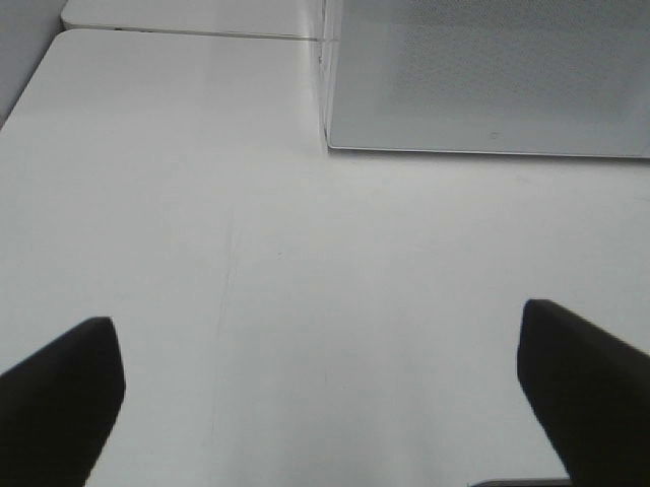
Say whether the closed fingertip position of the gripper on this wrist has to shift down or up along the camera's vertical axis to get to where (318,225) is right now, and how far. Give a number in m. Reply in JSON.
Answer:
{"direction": "up", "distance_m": 0.027}

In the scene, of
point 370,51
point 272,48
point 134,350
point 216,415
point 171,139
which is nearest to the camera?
point 216,415

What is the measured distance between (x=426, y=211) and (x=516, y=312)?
0.131 m

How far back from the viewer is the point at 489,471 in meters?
0.346

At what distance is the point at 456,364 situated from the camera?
0.398 metres

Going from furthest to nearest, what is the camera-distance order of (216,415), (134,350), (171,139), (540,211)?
(171,139) → (540,211) → (134,350) → (216,415)

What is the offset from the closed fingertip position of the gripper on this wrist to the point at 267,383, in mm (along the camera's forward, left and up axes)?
(258, 42, -90)

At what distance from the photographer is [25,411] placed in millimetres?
85

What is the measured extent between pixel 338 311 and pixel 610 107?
0.351m

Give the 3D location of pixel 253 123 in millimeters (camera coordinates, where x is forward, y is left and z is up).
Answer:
(589, 82, 115)

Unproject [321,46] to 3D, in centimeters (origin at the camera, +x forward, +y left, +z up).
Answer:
(66.8, 0.2, 23.3)

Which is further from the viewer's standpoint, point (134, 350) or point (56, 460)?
point (134, 350)

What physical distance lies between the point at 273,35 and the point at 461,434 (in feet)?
1.911

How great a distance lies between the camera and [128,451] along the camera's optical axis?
34.0 cm

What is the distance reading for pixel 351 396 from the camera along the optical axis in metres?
0.375

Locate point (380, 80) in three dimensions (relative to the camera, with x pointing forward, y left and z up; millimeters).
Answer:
(480, -55, 135)

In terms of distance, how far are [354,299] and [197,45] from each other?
456 millimetres

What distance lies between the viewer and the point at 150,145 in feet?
1.808

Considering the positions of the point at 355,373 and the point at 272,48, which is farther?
the point at 272,48

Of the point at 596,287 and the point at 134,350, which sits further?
the point at 596,287

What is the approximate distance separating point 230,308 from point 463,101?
11.97 inches

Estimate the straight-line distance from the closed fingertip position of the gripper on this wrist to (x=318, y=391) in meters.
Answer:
0.273

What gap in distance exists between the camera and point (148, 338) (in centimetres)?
39.7

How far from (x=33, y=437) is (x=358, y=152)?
498mm

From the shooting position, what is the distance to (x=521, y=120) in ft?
1.719

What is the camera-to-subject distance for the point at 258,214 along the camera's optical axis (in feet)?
1.614

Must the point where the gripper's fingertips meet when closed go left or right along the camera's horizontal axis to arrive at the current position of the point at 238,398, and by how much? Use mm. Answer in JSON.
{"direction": "left", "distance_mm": 62}
